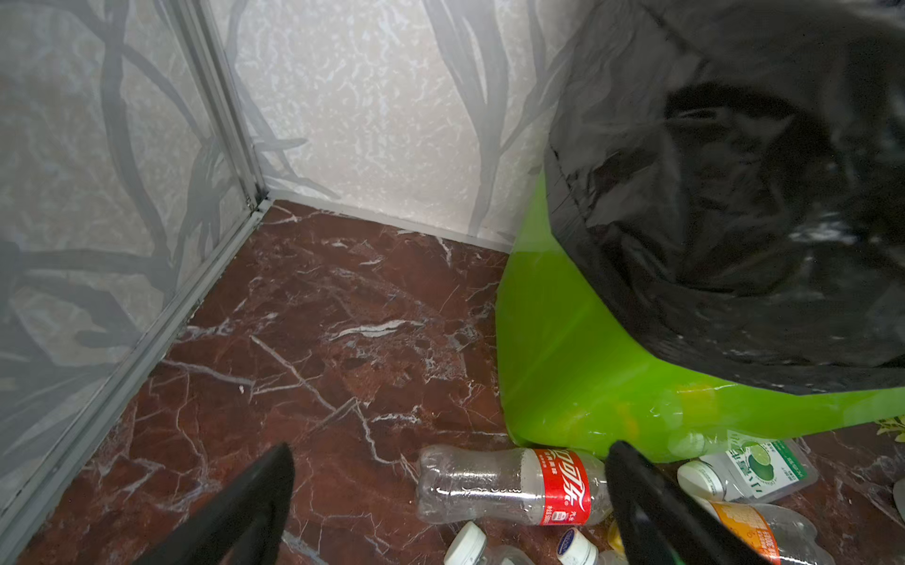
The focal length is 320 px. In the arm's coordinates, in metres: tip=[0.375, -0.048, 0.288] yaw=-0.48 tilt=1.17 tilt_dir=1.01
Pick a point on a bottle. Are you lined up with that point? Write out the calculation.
Bottle: pixel (535, 487)
Going straight down, the gripper lands at: (394, 536)
Offset right in the picture: about 0.126 m
Offset up in the picture: about 0.031 m
Picture right, in the arm's axes = (cos(yaw), sin(yaw)) = (cos(-0.48), sin(-0.48)) = (0.887, -0.462)
Picture up, in the arm's axes = (-sin(yaw), cos(yaw)) = (0.462, 0.887)
Move = offset right * picture right + offset up * picture up = 0.126 * (0.887, -0.462) + 0.031 * (0.462, 0.887) = (0.126, -0.031) m
New position = tip + move = (0.375, -0.048) + (0.126, -0.031) = (0.501, -0.079) m
Distance to move = sqrt(0.126^2 + (-0.031)^2) = 0.130 m
Lined up (within 0.02 m)? 0.130 >= 0.02, so no
